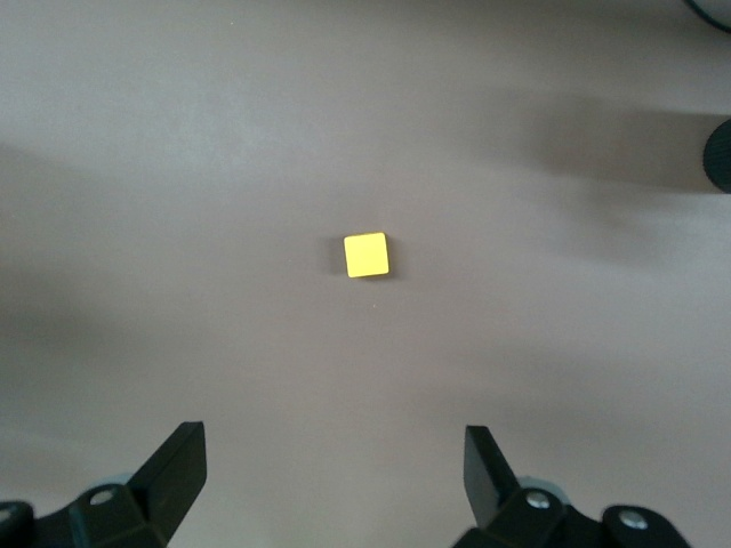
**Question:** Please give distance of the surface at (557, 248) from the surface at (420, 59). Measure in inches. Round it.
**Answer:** 12

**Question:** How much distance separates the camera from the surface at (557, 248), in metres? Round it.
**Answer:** 0.57

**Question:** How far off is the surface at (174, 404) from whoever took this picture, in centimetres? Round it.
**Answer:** 62

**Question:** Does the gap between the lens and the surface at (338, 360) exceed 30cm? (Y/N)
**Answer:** Y

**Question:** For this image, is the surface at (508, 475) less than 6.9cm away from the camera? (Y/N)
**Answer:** N

